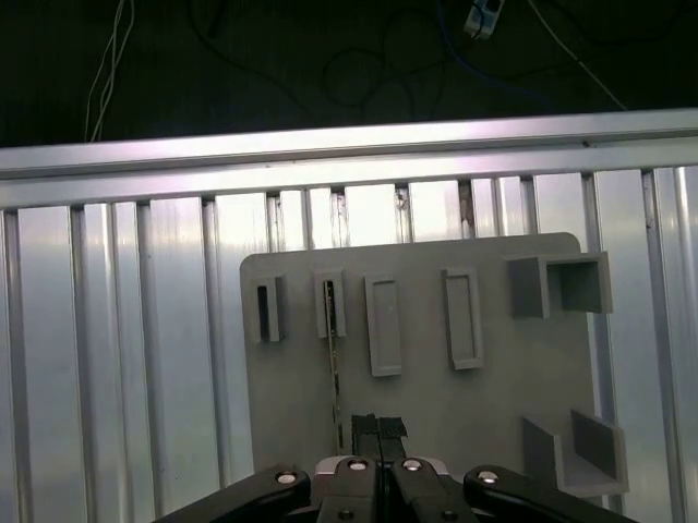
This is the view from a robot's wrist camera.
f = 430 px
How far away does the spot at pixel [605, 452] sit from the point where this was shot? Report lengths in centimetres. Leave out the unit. 23.0
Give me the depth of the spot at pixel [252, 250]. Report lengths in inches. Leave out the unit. 10.4
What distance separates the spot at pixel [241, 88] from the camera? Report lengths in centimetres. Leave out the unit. 110.3
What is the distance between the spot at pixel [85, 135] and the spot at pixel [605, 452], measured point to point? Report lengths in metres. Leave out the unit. 1.256
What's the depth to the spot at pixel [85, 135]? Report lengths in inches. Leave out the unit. 42.9
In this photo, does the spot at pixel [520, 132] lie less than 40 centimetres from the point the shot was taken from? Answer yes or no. yes
